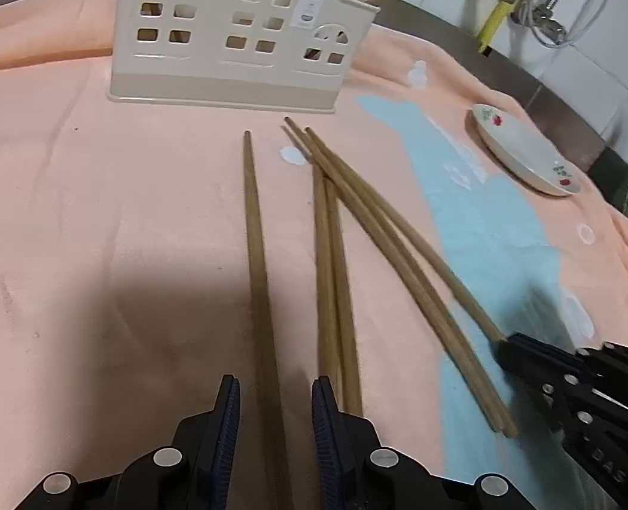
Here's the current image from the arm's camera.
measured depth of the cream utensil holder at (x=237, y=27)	0.21 m
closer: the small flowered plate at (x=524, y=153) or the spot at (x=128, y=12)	the spot at (x=128, y=12)
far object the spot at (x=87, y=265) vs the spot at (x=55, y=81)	the spot at (x=55, y=81)
